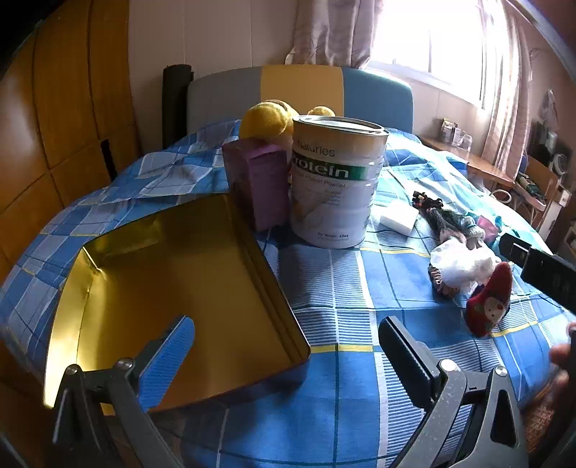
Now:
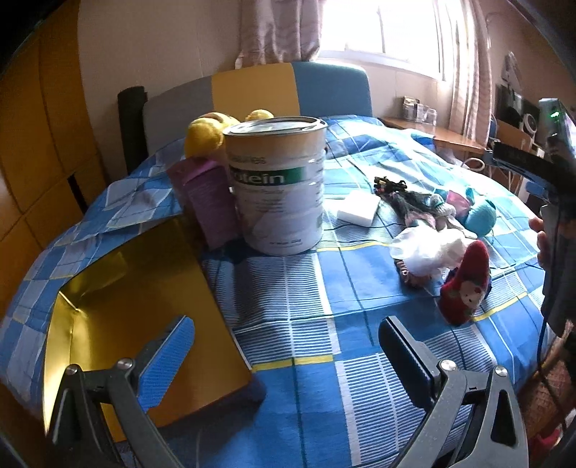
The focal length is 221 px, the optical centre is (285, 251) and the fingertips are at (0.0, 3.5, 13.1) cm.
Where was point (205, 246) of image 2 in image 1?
[252, 226]
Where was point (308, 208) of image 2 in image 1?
[361, 207]
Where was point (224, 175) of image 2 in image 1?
[284, 160]
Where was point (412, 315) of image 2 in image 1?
[441, 320]
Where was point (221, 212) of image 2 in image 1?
[275, 195]
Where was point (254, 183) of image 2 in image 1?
[319, 172]
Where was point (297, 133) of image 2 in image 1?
[367, 134]
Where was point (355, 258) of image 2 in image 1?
[394, 261]
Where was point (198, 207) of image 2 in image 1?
[255, 186]
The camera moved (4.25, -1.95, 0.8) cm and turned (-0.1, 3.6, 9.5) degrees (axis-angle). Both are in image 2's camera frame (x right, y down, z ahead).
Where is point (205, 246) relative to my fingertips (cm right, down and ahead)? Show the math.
In image 1: (252, 226)
Lens distortion: too large to triangulate
Estimated depth ≈ 31.3 cm
Right of the camera ≈ -11.8 cm
Down from the camera ≈ -0.7 cm
Offset = (right, down, depth) − fingertips = (-11.8, -0.7, 31.3) − (0.0, 3.5, 13.1) = (-11.8, -4.2, 18.2) cm
Between the fingers? no
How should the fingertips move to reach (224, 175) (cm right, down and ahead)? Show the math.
In image 1: (284, 160)
Lens distortion: too large to triangulate
Estimated depth ≈ 27.1 cm
Right of the camera ≈ -8.0 cm
Down from the camera ≈ -10.0 cm
Offset = (right, down, depth) − fingertips = (-8.0, -10.0, 27.1) − (0.0, 3.5, 13.1) = (-8.0, -13.5, 14.0) cm
Between the fingers? no
